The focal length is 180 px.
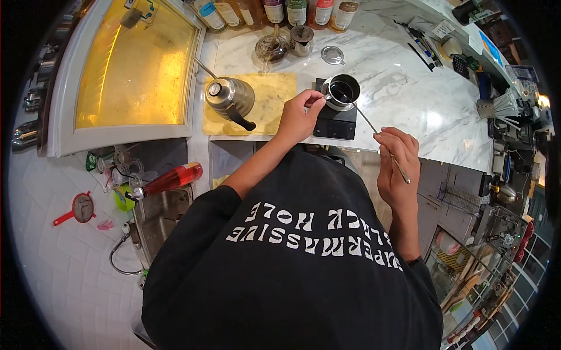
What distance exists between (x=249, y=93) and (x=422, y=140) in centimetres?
62.2

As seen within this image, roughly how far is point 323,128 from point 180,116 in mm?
445

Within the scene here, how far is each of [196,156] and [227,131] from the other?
147 mm

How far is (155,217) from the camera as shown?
0.76 m

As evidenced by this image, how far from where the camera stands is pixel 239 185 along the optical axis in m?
0.36

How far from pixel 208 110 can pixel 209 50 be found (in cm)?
24.1

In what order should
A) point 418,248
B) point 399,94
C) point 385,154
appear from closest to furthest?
point 385,154
point 418,248
point 399,94

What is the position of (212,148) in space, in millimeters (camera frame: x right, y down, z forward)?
(-255, -117, 594)

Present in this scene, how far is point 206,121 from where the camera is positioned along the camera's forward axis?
534 millimetres

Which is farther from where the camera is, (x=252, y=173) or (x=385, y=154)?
(x=252, y=173)

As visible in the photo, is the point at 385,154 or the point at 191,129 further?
the point at 191,129

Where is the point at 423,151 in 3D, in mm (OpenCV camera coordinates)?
(509, -109, 510)

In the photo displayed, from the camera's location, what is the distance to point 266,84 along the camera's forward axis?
1.643 feet

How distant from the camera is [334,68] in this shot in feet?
1.56

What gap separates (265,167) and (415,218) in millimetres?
320

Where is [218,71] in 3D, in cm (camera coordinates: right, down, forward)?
(-22.4, -37.3, 49.6)

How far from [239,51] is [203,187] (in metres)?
0.49

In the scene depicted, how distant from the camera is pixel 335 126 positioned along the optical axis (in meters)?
0.51

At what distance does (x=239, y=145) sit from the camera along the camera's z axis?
0.80 metres

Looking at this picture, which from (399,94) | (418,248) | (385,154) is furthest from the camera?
(399,94)

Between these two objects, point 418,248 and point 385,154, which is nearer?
point 385,154

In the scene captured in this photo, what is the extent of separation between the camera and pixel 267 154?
35.7 cm

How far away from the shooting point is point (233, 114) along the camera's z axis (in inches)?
16.37
